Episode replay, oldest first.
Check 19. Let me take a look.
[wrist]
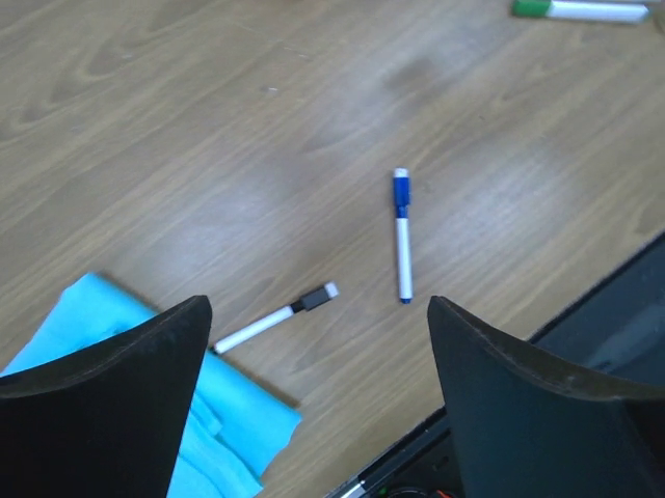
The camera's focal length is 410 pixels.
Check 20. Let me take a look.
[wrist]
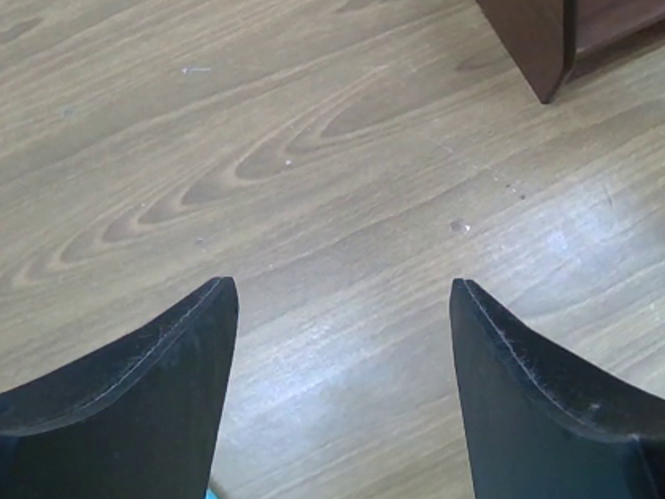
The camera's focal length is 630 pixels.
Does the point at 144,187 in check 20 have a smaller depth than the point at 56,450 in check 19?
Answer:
no
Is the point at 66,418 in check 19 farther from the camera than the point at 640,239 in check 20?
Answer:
no
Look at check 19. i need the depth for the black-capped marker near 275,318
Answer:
0.327m
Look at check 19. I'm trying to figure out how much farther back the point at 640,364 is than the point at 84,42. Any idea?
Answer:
0.061m
